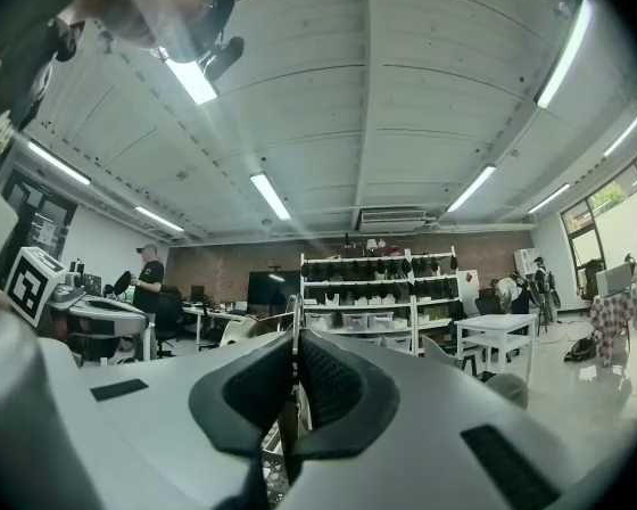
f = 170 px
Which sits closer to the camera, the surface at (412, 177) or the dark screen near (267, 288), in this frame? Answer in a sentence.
The surface at (412, 177) is closest.
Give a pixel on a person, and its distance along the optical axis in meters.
(150, 281), 1.50 m
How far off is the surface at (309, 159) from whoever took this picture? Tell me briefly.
Somewhere near 2.11 m.
